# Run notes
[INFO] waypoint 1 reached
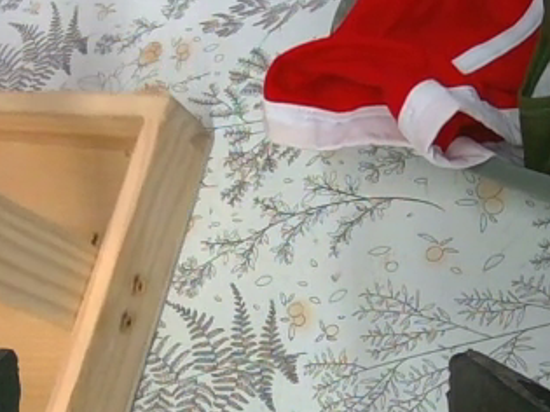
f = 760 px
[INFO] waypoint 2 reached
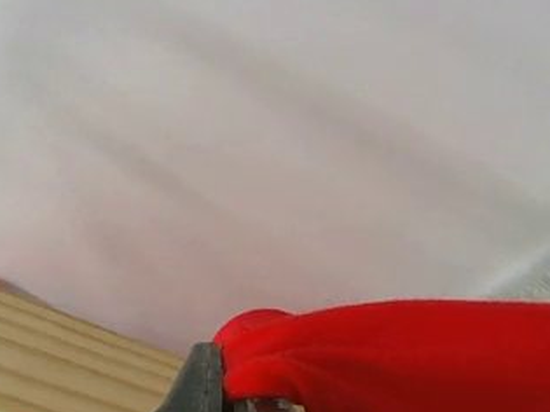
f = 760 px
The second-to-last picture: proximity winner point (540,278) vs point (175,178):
point (540,278)
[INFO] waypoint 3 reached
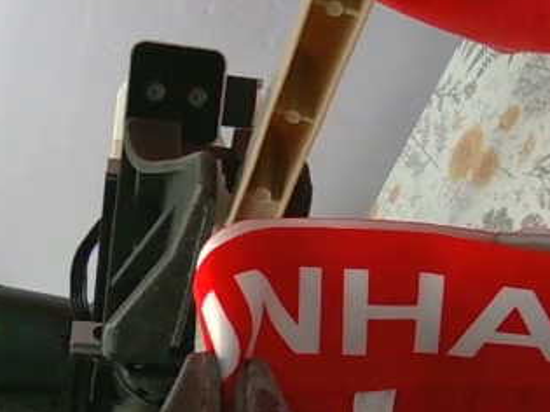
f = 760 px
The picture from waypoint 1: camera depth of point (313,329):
0.397 meters
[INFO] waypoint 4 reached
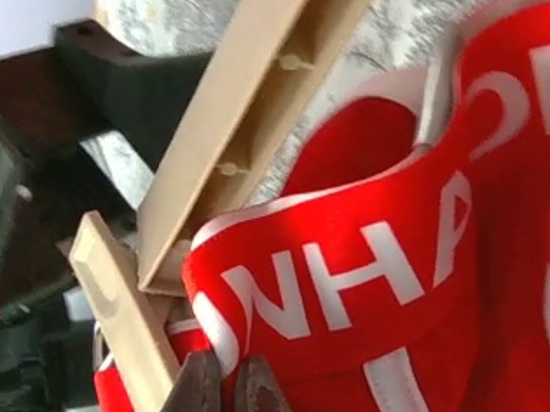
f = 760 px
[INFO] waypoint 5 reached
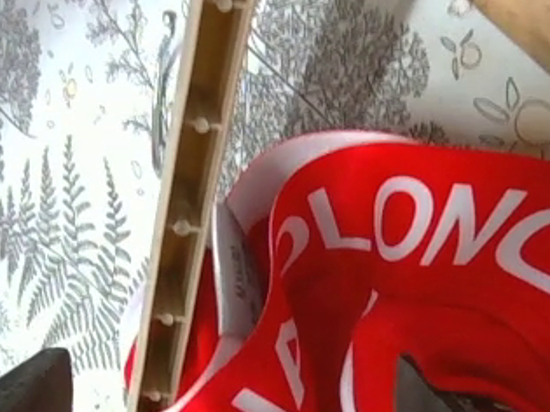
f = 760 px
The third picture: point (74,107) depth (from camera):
0.738 meters
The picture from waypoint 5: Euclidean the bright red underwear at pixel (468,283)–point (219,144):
0.065 meters
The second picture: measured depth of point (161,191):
0.597 meters
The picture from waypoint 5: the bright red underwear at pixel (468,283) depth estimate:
0.146 meters
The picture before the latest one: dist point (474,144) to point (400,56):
0.082 meters
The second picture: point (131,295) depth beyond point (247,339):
0.557 meters
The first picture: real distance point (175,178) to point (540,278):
0.203 meters
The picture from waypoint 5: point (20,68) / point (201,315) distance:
0.206 meters
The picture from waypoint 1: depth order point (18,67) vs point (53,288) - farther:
point (18,67)
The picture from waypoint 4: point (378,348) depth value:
0.148 meters
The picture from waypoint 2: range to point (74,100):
0.541 meters
